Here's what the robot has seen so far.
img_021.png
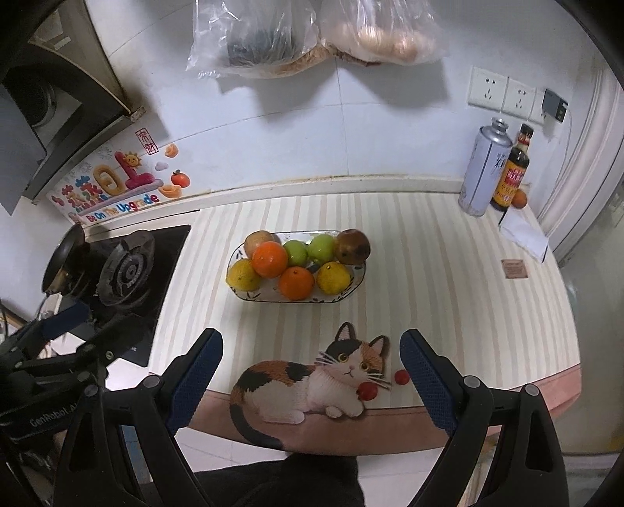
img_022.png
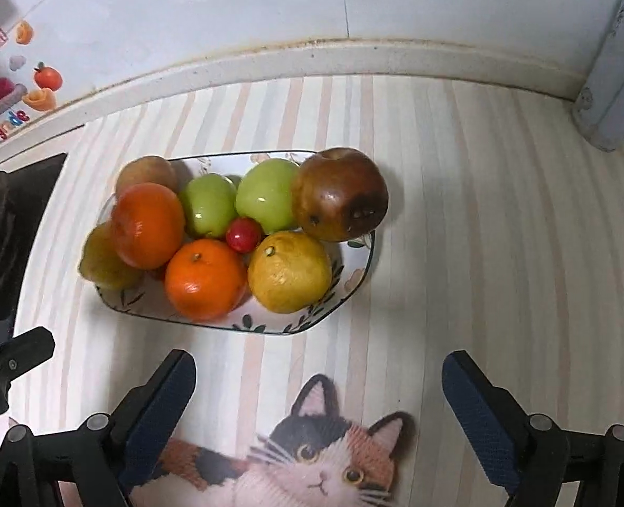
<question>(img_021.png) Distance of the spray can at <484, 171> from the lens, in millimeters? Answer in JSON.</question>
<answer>{"answer_mm": 380}</answer>
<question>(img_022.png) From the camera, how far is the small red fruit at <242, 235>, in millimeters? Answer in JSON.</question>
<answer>{"answer_mm": 237}</answer>
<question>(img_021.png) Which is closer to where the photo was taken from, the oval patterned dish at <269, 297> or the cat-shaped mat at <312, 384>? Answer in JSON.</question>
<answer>{"answer": "cat-shaped mat"}</answer>
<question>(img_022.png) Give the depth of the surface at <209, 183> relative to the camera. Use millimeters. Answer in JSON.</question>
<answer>{"answer_mm": 249}</answer>
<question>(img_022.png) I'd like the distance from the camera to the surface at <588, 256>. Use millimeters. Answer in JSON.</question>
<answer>{"answer_mm": 228}</answer>
